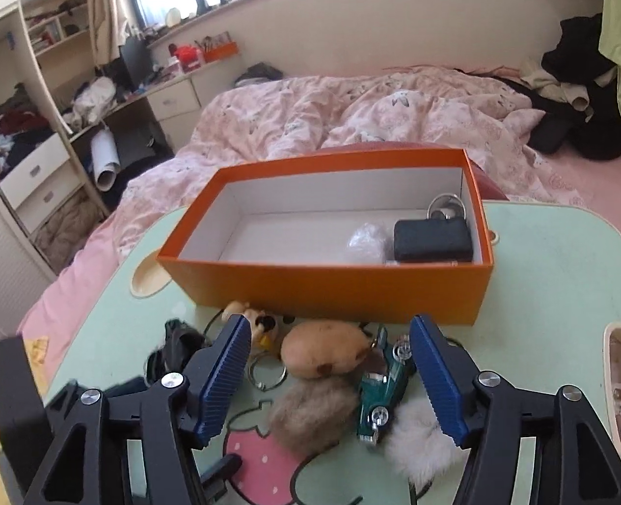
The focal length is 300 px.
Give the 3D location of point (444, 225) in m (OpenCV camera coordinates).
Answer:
(0.103, -0.021, 0.220)

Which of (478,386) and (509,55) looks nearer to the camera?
(478,386)

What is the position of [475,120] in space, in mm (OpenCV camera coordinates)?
(359, -288, 551)

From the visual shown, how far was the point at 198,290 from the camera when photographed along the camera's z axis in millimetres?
240

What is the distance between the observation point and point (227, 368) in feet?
0.294

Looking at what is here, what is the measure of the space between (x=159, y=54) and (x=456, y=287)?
2171mm

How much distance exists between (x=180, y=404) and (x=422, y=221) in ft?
0.700

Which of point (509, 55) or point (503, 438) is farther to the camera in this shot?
point (509, 55)

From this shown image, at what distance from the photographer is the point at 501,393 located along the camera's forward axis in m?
0.061

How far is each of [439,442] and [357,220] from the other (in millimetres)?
207

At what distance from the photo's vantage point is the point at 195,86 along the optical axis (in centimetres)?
120.0

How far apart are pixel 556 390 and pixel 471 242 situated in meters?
0.125

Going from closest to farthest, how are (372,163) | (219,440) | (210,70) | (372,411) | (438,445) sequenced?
(438,445) < (372,411) < (219,440) < (372,163) < (210,70)

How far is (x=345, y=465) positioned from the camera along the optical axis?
149mm

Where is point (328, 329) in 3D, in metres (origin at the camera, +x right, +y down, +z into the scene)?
(0.010, 0.046, 0.176)

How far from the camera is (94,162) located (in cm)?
143.5

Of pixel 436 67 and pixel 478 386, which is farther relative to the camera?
pixel 436 67

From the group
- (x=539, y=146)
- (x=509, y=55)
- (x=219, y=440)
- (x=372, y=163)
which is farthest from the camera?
(x=509, y=55)

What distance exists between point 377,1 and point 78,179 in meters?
1.944

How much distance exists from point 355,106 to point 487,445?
95.6cm

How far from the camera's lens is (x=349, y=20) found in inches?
40.95

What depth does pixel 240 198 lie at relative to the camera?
320 millimetres

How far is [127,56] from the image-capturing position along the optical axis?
1397 mm
